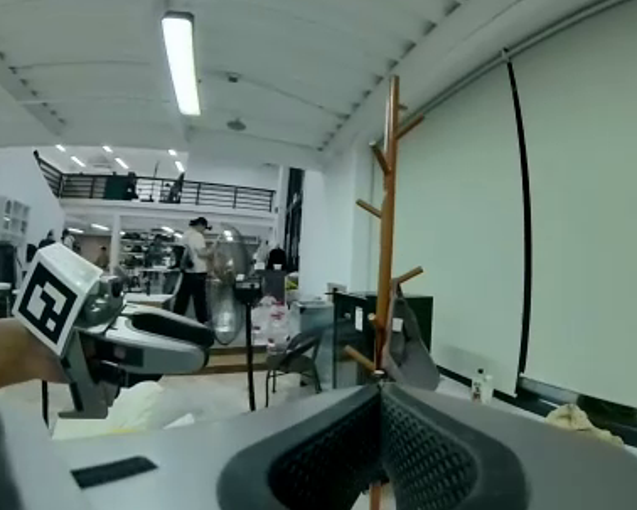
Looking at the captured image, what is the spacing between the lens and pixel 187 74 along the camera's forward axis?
5.628 feet

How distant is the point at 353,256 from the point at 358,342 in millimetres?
1591

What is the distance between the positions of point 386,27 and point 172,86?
2.049 m

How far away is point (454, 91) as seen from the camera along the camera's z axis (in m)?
1.545

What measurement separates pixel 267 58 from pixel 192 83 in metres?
0.654

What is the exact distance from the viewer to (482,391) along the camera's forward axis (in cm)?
110.5

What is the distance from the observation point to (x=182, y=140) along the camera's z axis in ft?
10.794

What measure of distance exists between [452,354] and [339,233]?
1.920 m

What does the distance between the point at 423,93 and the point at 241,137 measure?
260.8 centimetres

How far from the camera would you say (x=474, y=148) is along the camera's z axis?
1387mm

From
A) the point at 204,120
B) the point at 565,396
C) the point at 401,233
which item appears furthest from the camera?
the point at 204,120

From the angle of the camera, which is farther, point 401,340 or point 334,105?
point 334,105

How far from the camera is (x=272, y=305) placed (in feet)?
11.039

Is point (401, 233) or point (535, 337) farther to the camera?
point (401, 233)

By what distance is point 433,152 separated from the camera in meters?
1.789

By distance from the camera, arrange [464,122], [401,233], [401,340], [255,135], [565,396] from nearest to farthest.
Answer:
1. [401,340]
2. [565,396]
3. [464,122]
4. [401,233]
5. [255,135]

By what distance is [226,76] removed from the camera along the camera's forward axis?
2.227 meters

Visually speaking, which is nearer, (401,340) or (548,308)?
(401,340)

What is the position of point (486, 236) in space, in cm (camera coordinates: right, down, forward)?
(98.0, -12.0, 128.7)

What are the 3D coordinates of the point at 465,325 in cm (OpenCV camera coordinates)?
(92.2, 45.9, 139.9)

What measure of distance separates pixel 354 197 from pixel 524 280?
1.978 meters

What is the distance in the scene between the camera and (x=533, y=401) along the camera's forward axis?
0.920 m

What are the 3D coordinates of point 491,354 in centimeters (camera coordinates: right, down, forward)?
(98.0, 59.2, 119.1)
